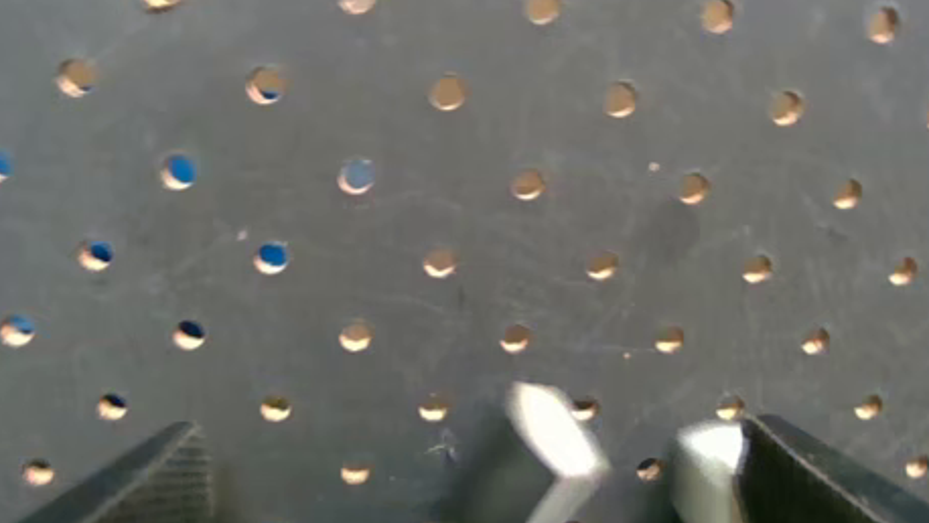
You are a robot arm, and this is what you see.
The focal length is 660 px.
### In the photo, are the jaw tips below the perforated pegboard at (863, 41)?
yes

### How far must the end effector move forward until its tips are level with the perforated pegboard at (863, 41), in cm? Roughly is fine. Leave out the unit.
3

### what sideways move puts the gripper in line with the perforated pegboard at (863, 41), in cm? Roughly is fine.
6 right

